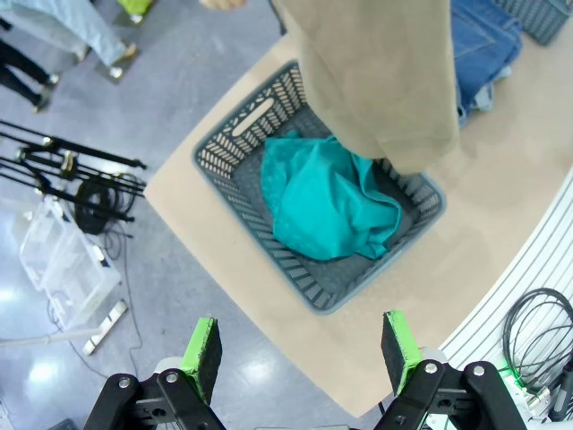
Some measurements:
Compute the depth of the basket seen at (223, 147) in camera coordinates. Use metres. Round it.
Depth: 0.50 m.
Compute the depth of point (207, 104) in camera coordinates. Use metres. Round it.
Depth: 1.62 m.
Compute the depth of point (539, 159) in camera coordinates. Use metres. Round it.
Depth: 0.45 m.
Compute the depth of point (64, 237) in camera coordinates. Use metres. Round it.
Depth: 1.67 m.
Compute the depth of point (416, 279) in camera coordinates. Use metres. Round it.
Depth: 0.49 m.
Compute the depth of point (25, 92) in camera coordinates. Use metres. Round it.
Depth: 1.79 m.
